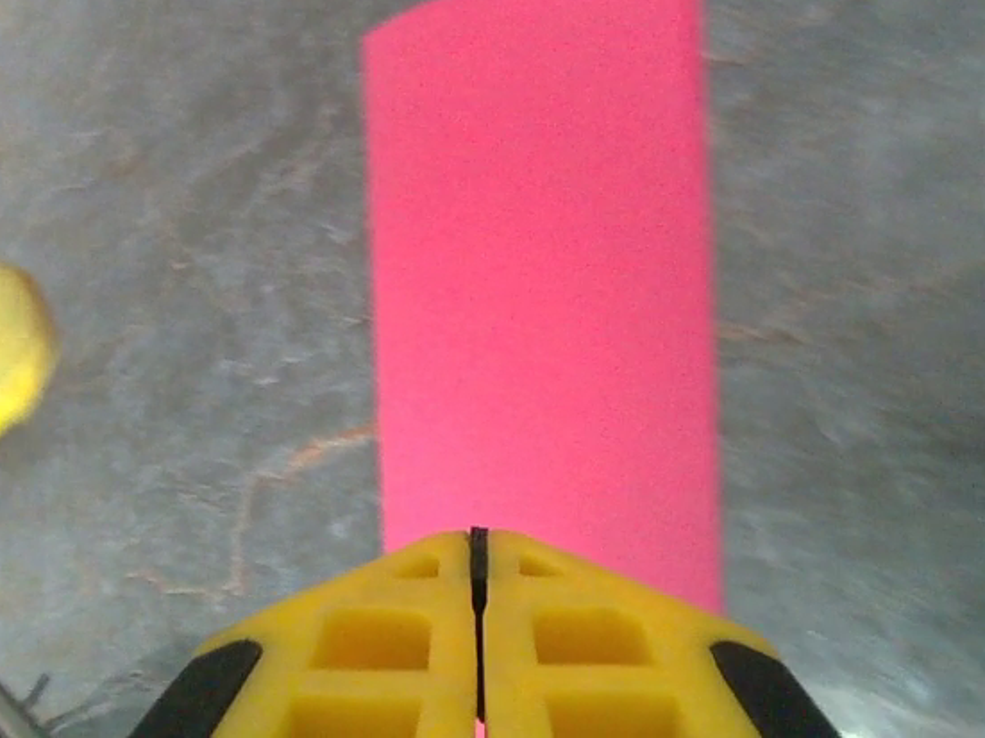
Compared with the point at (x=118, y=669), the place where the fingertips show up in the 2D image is higher.
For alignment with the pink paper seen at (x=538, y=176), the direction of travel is right.
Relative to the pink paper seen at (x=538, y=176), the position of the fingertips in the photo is lower.
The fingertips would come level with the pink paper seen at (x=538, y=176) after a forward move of 9.3 cm.
